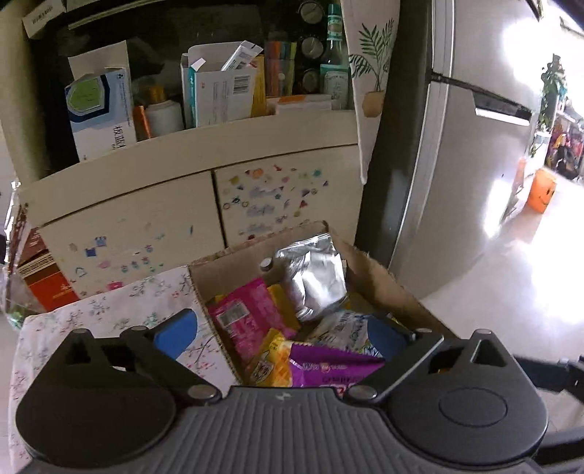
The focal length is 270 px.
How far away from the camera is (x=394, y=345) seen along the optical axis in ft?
0.342

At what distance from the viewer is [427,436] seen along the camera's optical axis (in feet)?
0.137

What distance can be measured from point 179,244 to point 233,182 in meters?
0.122

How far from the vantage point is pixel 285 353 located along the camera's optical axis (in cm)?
21.7

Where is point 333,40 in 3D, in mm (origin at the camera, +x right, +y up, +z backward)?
(80, 338, -335)

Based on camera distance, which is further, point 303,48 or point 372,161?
point 372,161

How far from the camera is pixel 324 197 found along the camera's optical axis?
1.483 feet

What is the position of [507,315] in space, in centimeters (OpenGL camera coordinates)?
(73.9, -21.6, -64.9)

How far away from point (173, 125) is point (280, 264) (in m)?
0.236

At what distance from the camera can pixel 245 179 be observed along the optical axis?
0.368m

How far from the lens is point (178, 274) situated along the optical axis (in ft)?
1.262

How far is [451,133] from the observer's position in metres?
0.354

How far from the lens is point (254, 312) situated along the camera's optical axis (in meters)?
0.283

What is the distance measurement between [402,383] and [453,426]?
22 millimetres

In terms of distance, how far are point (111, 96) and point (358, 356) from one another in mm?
369

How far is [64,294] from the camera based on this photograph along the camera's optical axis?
19.34 inches

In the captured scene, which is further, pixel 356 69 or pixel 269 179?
pixel 269 179

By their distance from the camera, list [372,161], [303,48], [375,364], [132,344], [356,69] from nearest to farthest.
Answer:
[132,344] → [375,364] → [356,69] → [303,48] → [372,161]

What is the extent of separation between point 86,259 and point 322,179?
0.387 meters

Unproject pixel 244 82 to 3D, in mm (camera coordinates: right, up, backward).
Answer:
(-47, 202, -279)

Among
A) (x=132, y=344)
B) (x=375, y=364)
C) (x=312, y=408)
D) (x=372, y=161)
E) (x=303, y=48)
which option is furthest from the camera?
(x=372, y=161)

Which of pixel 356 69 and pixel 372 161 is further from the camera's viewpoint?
pixel 372 161

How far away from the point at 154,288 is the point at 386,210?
0.476m
